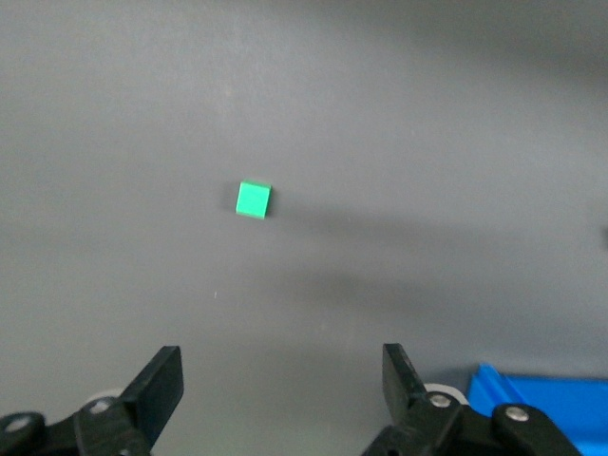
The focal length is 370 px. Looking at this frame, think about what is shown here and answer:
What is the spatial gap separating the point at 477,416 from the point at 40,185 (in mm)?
535

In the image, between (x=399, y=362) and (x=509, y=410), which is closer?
(x=509, y=410)

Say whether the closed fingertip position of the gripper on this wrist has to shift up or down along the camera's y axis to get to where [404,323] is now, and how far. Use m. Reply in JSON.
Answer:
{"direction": "down", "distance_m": 0.067}

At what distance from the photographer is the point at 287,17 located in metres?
0.418

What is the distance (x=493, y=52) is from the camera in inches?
17.04

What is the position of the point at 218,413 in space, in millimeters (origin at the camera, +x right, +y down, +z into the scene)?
(-132, 273, 550)

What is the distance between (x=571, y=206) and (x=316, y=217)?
13.41 inches

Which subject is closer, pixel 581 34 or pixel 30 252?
pixel 581 34

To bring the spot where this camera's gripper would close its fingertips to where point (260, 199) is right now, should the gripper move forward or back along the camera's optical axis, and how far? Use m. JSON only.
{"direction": "forward", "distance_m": 0.282}

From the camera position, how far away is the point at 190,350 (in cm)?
52.1

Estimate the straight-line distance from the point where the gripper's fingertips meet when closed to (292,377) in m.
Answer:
0.403

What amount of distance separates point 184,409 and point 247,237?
0.286 m

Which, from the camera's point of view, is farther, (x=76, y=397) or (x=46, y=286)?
(x=76, y=397)

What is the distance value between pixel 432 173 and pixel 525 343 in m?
0.295

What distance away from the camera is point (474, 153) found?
0.463 meters

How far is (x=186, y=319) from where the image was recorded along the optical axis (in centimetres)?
51.0

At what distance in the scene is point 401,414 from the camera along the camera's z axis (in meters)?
0.119

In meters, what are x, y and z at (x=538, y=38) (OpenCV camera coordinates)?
(0.272, -0.228, 0.430)

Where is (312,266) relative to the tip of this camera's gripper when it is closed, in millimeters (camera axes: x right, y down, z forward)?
(17, -16, 332)

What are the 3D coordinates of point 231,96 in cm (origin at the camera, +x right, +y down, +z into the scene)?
(-9.1, -16.3, 44.1)

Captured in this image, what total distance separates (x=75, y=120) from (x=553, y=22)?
0.577 m

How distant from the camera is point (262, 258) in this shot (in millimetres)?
491

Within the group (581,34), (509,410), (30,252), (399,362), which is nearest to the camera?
(509,410)

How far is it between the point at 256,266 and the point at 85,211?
23.0cm

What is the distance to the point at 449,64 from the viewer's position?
0.435m

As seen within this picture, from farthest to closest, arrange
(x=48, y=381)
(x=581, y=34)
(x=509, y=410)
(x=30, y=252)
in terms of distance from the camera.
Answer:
(x=48, y=381) > (x=30, y=252) > (x=581, y=34) > (x=509, y=410)

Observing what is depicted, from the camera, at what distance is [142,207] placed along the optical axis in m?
0.470
